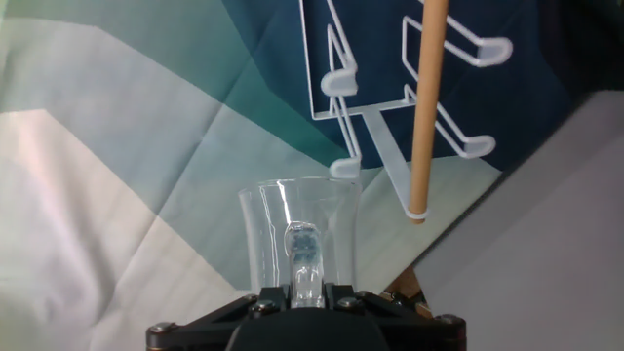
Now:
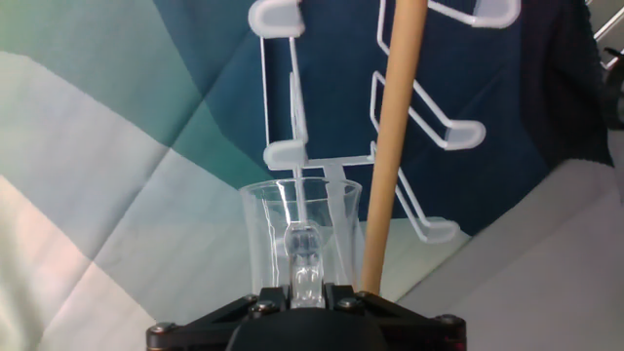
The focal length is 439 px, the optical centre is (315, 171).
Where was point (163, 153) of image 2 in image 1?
[217, 108]
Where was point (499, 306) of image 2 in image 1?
[531, 243]
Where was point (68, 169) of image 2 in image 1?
[135, 129]
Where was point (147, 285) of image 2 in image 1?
[206, 236]
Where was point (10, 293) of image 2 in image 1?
[85, 250]
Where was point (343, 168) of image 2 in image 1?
[381, 112]
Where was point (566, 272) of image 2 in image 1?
[595, 205]
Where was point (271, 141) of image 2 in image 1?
[312, 92]
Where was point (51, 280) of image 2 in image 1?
[121, 235]
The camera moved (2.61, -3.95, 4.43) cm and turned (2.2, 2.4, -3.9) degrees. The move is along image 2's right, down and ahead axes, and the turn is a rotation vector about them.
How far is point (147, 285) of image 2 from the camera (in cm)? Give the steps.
Match in image 1: (206, 236)
Lens distortion: small
With the camera's turn undone = (206, 236) rotated by (-2.2, -2.4, 3.9) degrees = (181, 246)
Parallax in y = 246 - 285 = -39 px
Pixels from centre = 246 - 171 = 75 px
Depth = (focal length * move down - pixels from centre * move ahead) / parallax = (439 * (-3.95) - 75 * 4.43) / (-39) = (-1734.05 - 332.25) / (-39) = -2066.3 / (-39) = 53.0 cm
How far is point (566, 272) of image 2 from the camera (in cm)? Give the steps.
Match in image 1: (595, 205)
Lens distortion: small
With the camera's turn undone = (595, 205) rotated by (-2.2, -2.4, 3.9) degrees = (568, 239)
Parallax in y = 239 - 272 = -33 px
Pixels from centre = 239 - 171 = 68 px
Depth = (focal length * move down - pixels from centre * move ahead) / parallax = (439 * (-3.95) - 68 * 4.43) / (-33) = (-1734.05 - 301.24) / (-33) = -2035.29 / (-33) = 61.7 cm
